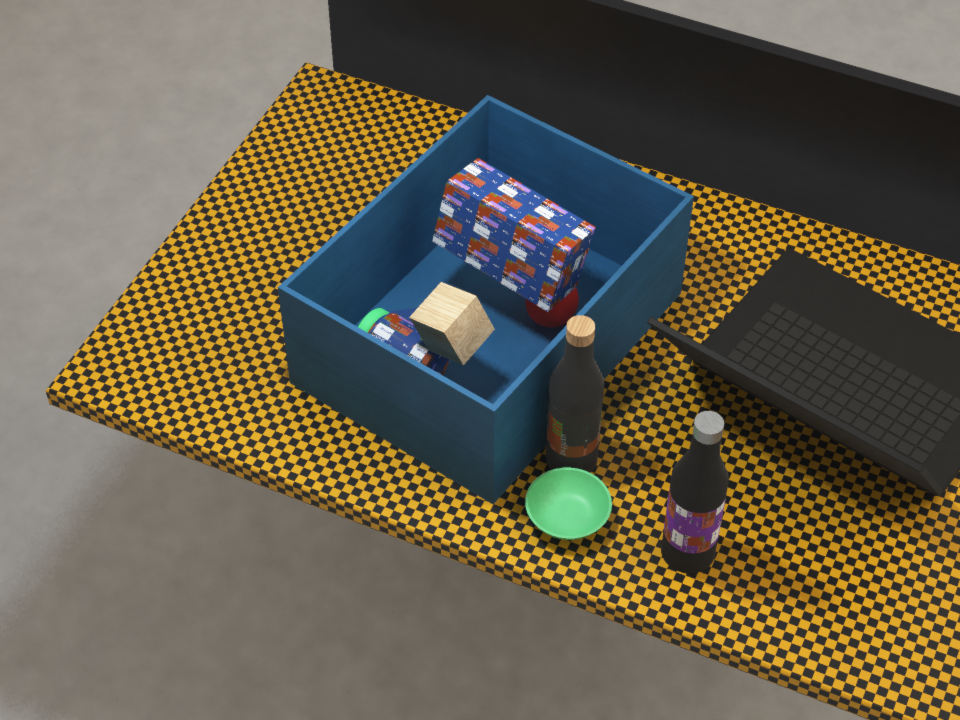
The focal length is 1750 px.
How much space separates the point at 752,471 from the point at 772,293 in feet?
0.885

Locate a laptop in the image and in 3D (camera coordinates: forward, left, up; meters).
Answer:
[843, 367], at (2.098, -0.435, -0.009)

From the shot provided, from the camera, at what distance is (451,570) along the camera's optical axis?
9.413 feet

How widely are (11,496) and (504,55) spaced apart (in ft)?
3.862

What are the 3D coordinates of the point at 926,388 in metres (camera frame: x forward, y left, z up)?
(2.078, -0.529, -0.034)

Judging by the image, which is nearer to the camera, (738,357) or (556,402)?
(556,402)

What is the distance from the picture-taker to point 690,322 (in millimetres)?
2161

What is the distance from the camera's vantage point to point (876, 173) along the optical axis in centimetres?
230.1

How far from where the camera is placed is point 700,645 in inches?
73.95

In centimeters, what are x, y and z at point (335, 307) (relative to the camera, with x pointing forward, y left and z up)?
(208.9, 17.2, 6.2)

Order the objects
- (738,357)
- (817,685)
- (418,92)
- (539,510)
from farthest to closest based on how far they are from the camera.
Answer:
(418,92) → (738,357) → (539,510) → (817,685)

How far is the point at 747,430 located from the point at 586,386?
260mm

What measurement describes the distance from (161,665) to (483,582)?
20.81 inches

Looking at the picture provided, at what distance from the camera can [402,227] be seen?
2.136m

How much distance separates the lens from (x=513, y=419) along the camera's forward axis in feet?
6.273

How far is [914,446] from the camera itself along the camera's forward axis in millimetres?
2024

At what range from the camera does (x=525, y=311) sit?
2.168 metres

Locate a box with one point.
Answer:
[513,234]

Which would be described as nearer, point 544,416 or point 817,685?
point 817,685
